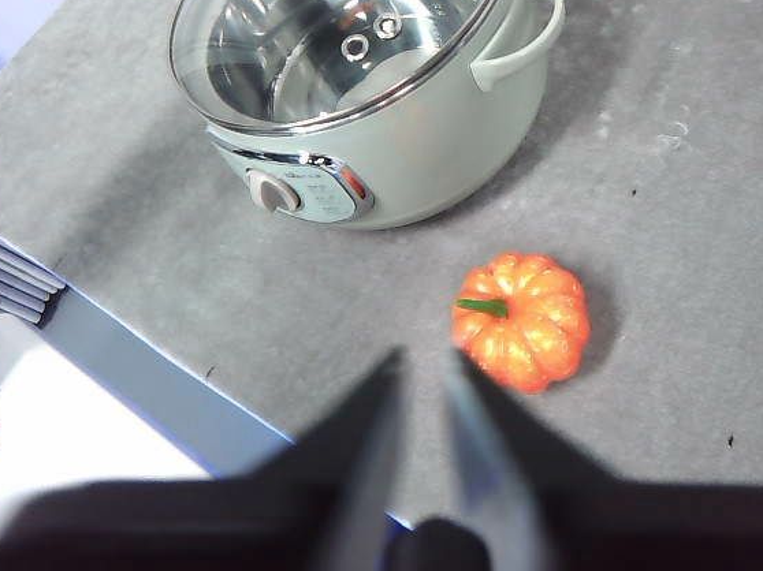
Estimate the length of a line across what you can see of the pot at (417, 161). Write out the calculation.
Real span ≈ 25.6 cm
Edges: (171, 73), (547, 73)
Span in the image = 547 − 171 = 376 px
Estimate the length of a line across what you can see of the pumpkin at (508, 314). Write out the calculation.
Real span ≈ 7.7 cm
Edges: (459, 295), (585, 344)
Span in the image = √((585 − 459)² + (344 − 295)²) = 135 px
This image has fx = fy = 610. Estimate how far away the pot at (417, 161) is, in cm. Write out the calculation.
Distance = focal length × real span ÷ span in the image = 610 × 25.6 ÷ 376 = 41.5 cm
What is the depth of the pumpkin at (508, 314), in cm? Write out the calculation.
Distance = focal length × real span ÷ span in the image = 610 × 7.7 ÷ 135 = 34.8 cm
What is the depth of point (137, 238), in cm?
54.6
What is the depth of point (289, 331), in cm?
45.0
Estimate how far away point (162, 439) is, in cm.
43.9
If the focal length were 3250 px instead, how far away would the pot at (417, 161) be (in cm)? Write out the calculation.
Distance = focal length × real span ÷ span in the image = 3250 × 25.6 ÷ 376 = 221.3 cm
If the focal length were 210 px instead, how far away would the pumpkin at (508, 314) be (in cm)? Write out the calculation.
Distance = focal length × real span ÷ span in the image = 210 × 7.7 ÷ 135 = 12.0 cm
